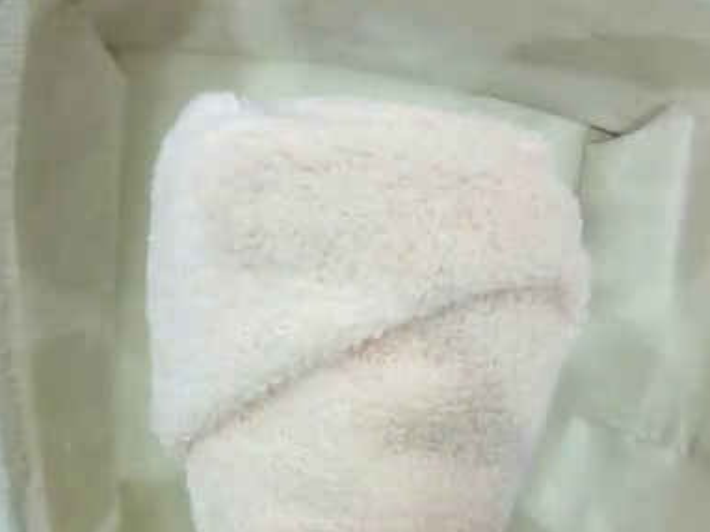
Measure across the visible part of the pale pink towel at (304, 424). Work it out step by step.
Physical size ≈ 6.1 cm
Edge pixels: (153, 418), (538, 434)
Apparent size = sqrt((538 - 153)^2 + (434 - 418)^2) = 385 px
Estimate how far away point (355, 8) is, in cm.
16.3
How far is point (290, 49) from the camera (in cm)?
20.2
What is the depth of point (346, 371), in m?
0.092
